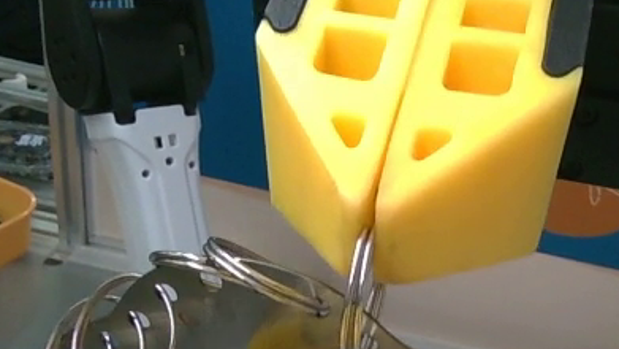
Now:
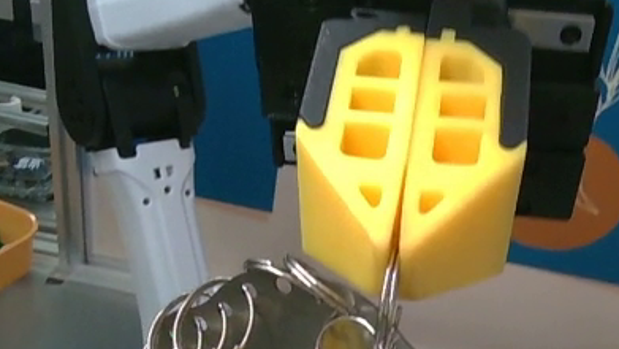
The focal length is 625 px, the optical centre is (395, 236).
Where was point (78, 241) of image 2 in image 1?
[78, 221]
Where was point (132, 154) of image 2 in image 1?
[130, 120]
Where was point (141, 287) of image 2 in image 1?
[134, 266]
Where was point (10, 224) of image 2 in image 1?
[8, 202]
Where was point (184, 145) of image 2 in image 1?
[189, 111]
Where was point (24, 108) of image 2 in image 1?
[29, 86]
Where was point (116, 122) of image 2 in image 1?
[113, 83]
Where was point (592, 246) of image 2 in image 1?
out of view
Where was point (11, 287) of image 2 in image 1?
[8, 268]
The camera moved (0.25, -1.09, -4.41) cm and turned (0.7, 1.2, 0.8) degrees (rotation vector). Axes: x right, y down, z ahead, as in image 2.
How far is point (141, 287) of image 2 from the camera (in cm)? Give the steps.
Same point in image 1: (134, 266)
Lens distortion: small
With the camera's turn undone = (134, 266) rotated by (-0.7, -1.2, -0.8) degrees = (119, 278)
Parallax in x = 119 - 141 = -22 px
Pixels from centre = 119 - 395 = -276 px
Depth = (focal length · move right - pixels from centre · move ahead) / parallax = (625 · 0.25 - (-276) · (-4.41)) / (-22) = (156.25 - 1217.16) / (-22) = -1060.91 / (-22) = 48.2 cm
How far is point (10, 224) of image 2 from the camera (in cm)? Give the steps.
Same point in image 1: (8, 202)
Lens distortion: small
With the camera's turn undone = (8, 202) rotated by (-0.7, -1.2, -0.8) degrees = (-11, 215)
Parallax in x = -11 - 10 = -21 px
Pixels from centre = -11 - 395 = -406 px
Depth = (focal length · move right - pixels from centre · move ahead) / parallax = (625 · 0.25 - (-406) · (-4.41)) / (-21) = (156.25 - 1790.46) / (-21) = -1634.21 / (-21) = 77.8 cm
